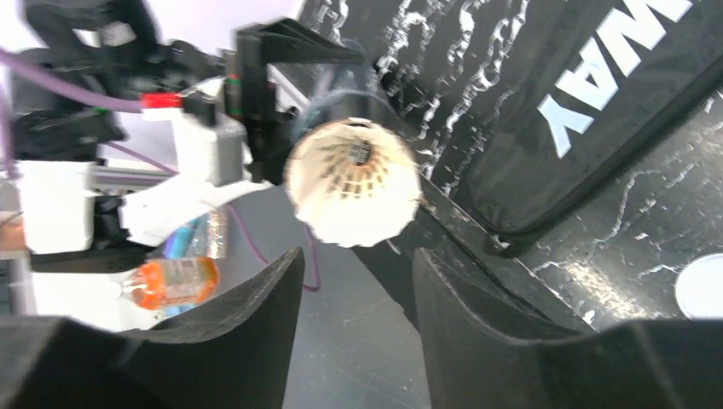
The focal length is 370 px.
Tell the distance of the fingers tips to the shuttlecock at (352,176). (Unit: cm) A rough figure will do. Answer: Around 6 centimeters, I'd say.
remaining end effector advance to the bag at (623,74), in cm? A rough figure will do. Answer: 22 centimeters forward.
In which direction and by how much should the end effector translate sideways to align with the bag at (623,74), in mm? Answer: Close to 231 millimeters to the right.
